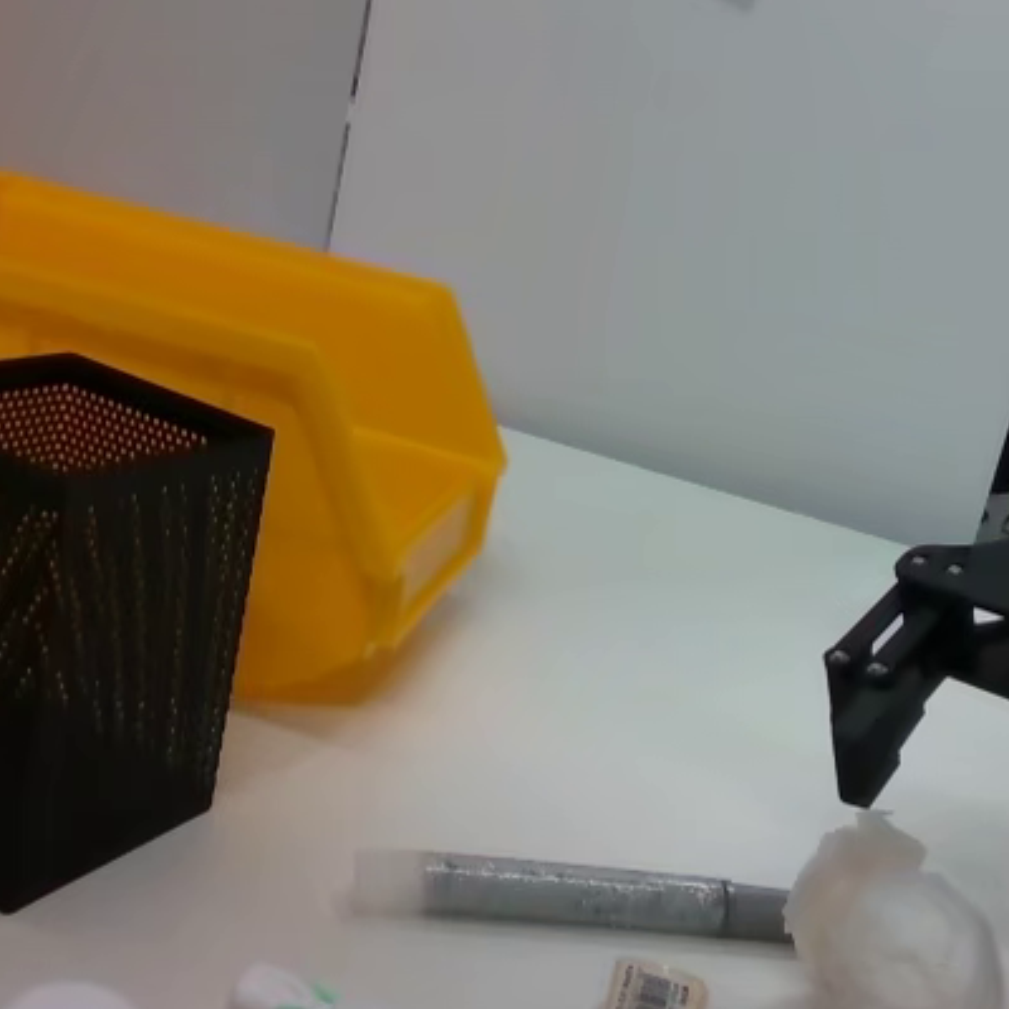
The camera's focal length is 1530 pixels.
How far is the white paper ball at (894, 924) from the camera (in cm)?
36.6
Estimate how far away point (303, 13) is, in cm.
79.3
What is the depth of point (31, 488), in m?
0.333
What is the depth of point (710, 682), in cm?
58.0
